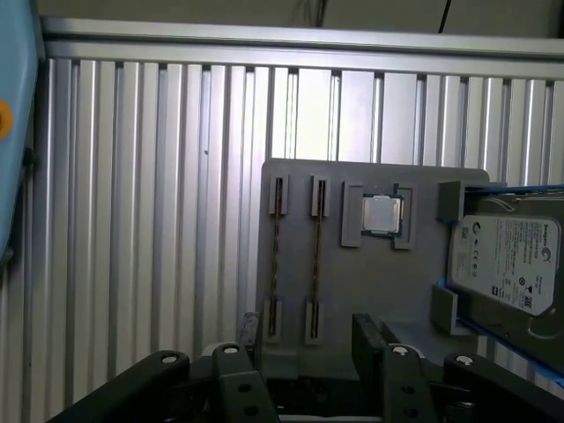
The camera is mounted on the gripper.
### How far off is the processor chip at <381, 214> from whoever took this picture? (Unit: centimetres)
30.4 centimetres.

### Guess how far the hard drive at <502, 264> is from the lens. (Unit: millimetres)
238 millimetres.

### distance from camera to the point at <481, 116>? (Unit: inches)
12.5 inches.

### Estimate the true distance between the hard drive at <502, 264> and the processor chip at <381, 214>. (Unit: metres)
0.099 metres.

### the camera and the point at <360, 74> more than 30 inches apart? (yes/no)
No.

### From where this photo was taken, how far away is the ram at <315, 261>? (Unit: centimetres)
31.1 centimetres.

